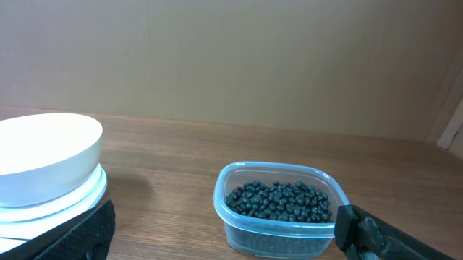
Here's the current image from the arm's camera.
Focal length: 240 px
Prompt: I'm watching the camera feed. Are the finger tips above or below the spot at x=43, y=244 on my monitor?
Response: above

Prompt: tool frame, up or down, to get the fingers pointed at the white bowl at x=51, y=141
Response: down

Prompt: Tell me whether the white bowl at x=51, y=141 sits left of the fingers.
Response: yes

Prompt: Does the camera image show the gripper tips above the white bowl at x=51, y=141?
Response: no

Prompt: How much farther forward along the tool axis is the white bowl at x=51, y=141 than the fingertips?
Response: about 259 mm

